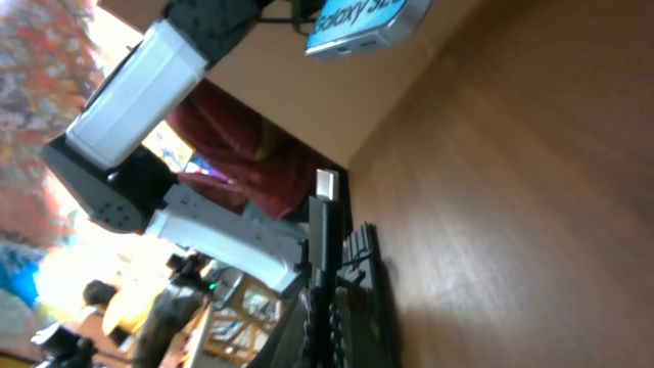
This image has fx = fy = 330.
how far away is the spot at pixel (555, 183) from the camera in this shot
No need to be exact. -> 0.37 m
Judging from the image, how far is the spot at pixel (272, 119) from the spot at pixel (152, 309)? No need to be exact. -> 1.14 m
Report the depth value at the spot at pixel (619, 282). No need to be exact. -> 0.28 m
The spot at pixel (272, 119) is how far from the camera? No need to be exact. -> 0.95 m
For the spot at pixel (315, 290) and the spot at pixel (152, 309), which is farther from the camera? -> the spot at pixel (152, 309)
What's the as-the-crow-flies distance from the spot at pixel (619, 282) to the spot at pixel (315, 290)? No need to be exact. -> 0.32 m
